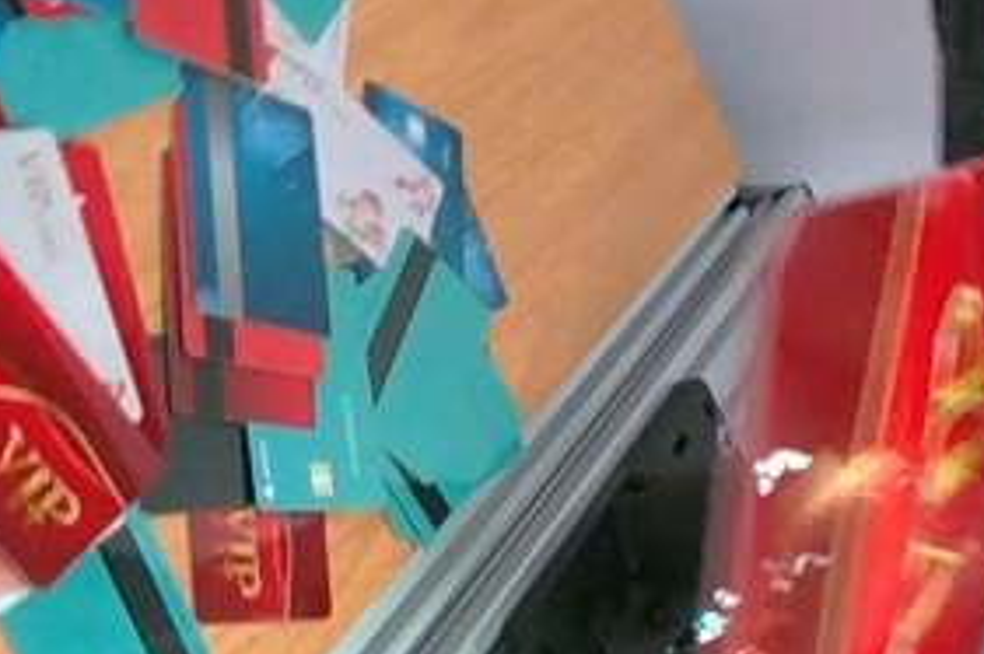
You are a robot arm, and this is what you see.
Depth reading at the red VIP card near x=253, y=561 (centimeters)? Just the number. 42.3
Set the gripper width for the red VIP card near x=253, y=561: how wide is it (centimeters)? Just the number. 3.4
